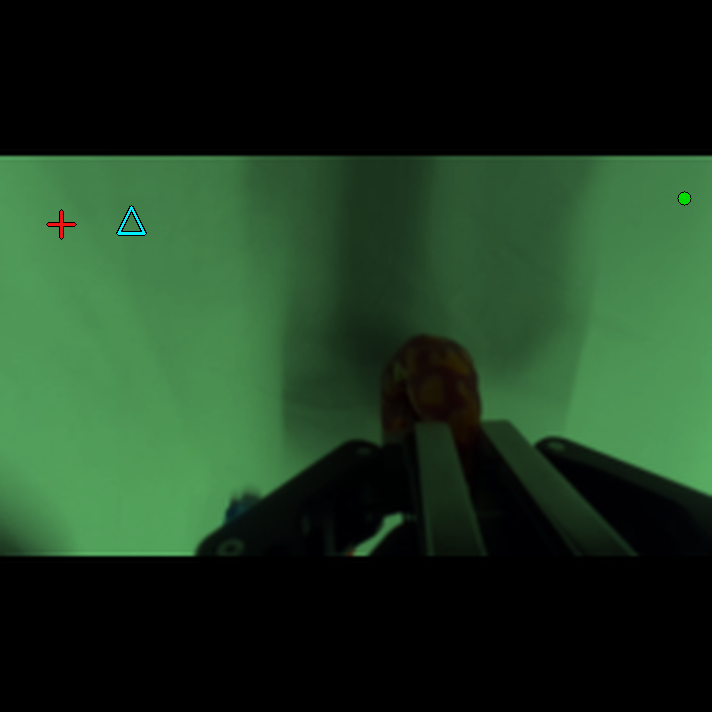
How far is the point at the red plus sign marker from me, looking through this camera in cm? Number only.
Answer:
15.0
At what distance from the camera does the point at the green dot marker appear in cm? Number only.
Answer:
16.1
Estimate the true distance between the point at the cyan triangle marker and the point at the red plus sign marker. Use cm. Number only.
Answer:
2.7
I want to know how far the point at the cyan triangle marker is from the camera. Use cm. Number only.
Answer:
15.2
